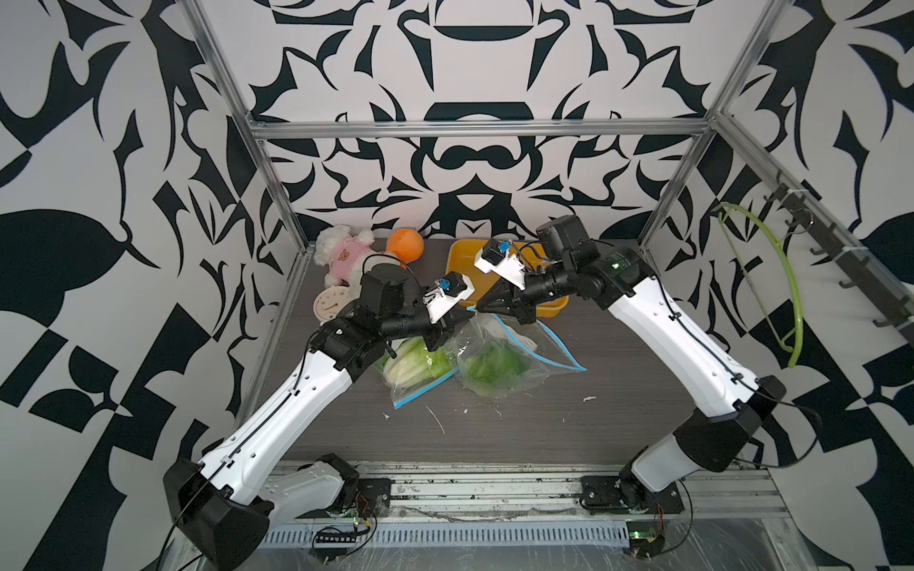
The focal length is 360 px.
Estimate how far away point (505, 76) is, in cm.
87.3
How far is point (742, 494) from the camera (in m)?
0.776
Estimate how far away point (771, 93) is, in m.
0.796
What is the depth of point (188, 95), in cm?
75.6
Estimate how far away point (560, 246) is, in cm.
55.0
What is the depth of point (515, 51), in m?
0.825
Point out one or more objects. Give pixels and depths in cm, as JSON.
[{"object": "right green led board", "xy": [644, 536], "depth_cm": 71.2}, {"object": "green hose loop", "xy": [797, 334], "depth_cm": 67.5}, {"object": "orange plush toy", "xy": [406, 244], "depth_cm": 112.2}]
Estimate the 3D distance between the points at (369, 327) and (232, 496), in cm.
24.7
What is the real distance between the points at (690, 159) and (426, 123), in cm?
74.9
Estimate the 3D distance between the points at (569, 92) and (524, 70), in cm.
12.7
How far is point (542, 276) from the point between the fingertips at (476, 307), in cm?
14.1
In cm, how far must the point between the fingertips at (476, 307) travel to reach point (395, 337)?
16.3
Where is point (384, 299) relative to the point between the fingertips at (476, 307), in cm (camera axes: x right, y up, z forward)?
-14.1, 2.2, -13.5
